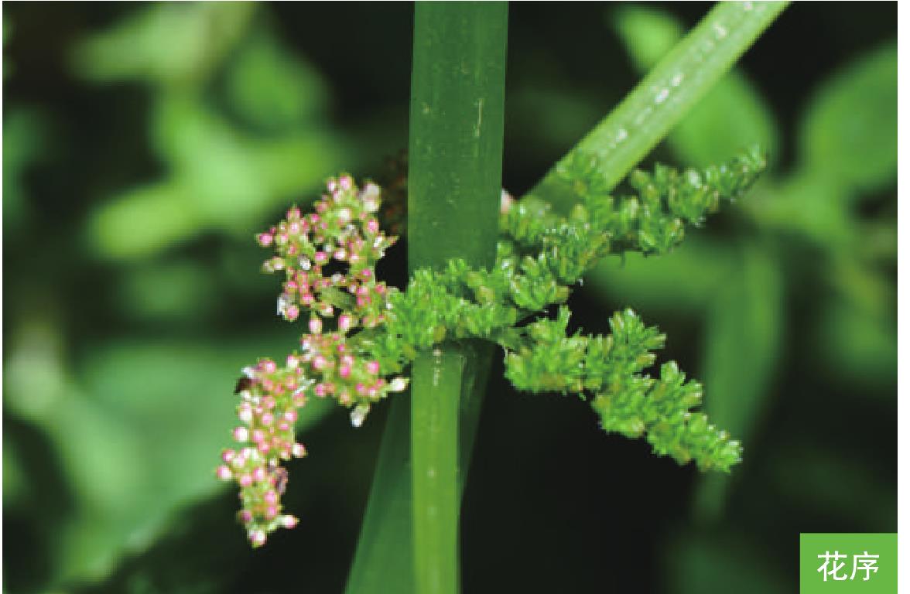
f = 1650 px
[request] Figure out the length of the inflorescence at (477, 309).
(A) 0.103 m
(B) 0.053 m
(C) 0.014 m
(D) 0.028 m
[reply] D
[request] open gripper how much for the inflorescence at (477, 309)?
(A) 0.023 m
(B) 0.012 m
(C) 0.043 m
[reply] B
[request] Along the viewing direction, how far away is the pink and white bud cluster at (325, 349)?
(A) 0.135 m
(B) 0.220 m
(C) 0.082 m
(D) 0.361 m
[reply] C
[request] How much is the width of the pink and white bud cluster at (325, 349)? In meters, please.
[reply] 0.007 m
